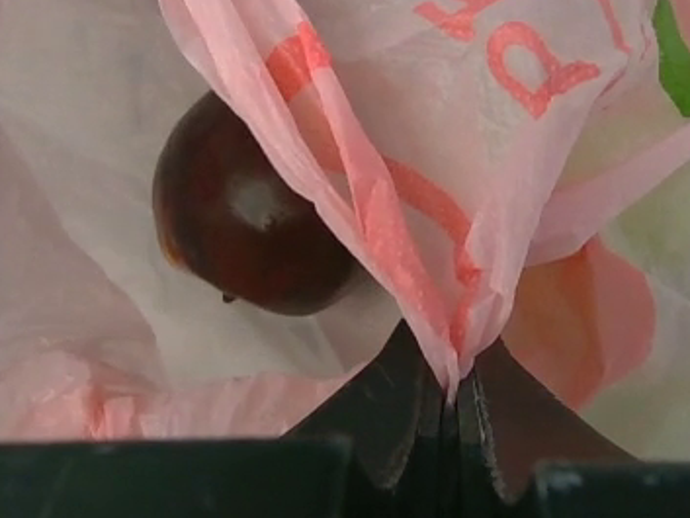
Of the pair the spot at 88,217 and the dark red round fruit @ 237,212, the one farther out is the spot at 88,217.
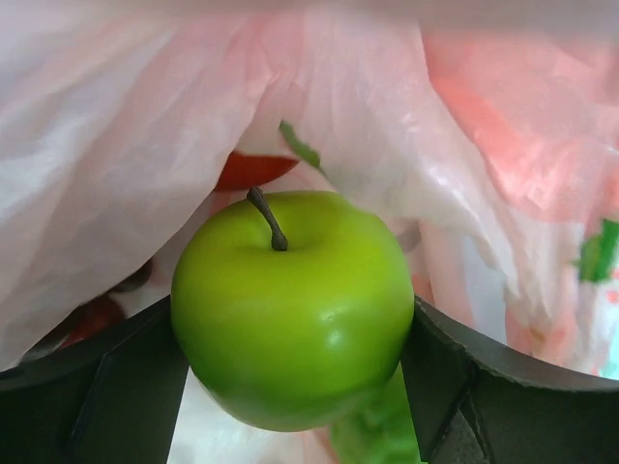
Of the pair the lime-green apple @ 290,309 and the spot at 134,310, the one farther out is the spot at 134,310.
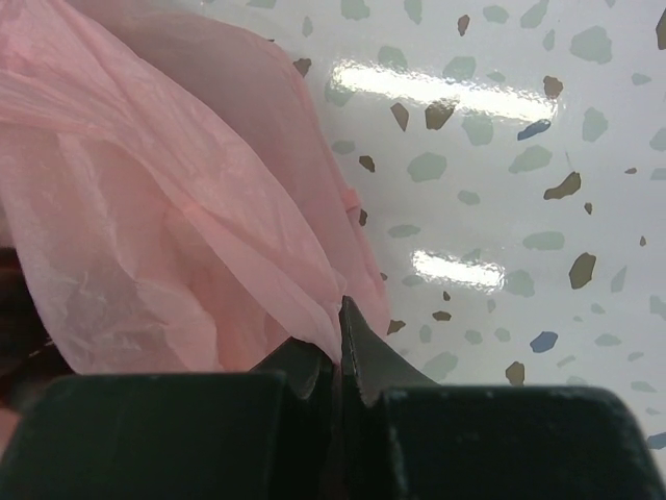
Of the pair the spot at 17,451 and the spot at 236,140, the one farther out is the spot at 236,140.
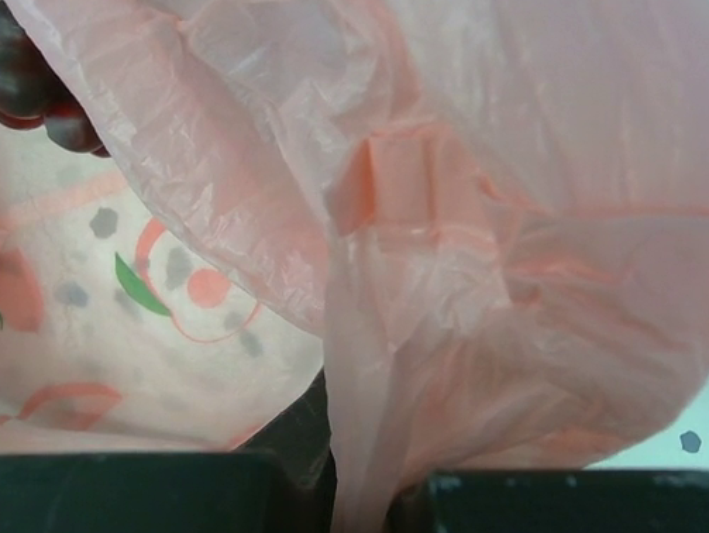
Of the pair the spot at 231,333 and the spot at 699,85, the one farther out is the spot at 231,333.
